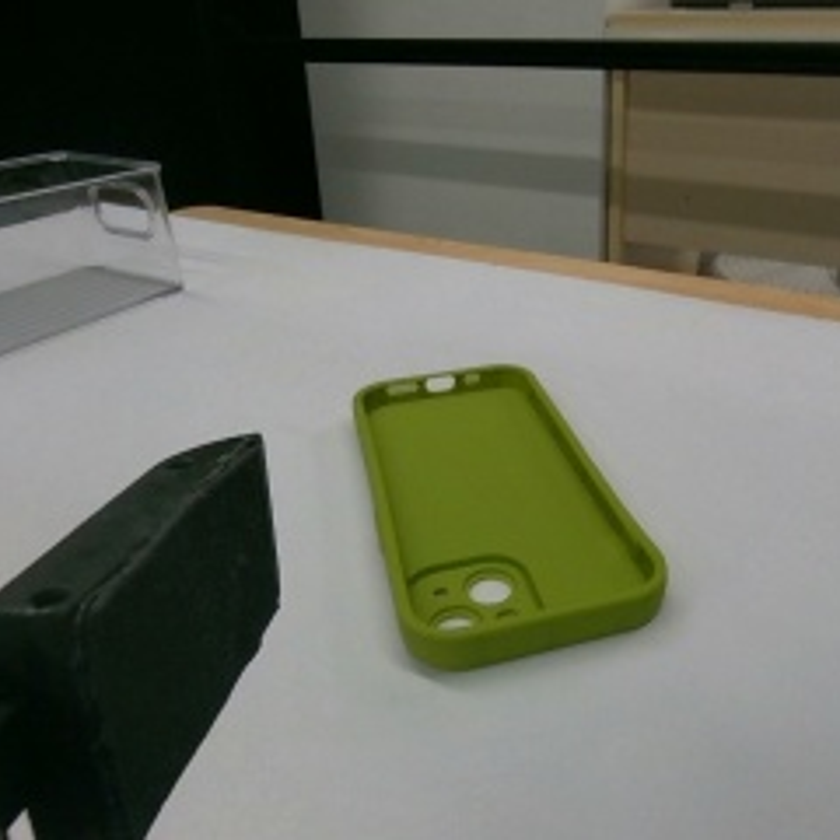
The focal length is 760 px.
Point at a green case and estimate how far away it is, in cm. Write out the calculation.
Location: (498, 509)
Opposite edges: (378, 536), (607, 485)
Apparent span = √((607 − 378)² + (536 − 485)²) = 235 px
Actual span ≈ 7.7 cm
Distance = focal length × actual span / apparent span = 760 × 7.7 / 235 = 24.9 cm
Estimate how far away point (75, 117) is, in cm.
121.3
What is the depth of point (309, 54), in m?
1.397
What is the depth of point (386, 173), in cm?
177.9
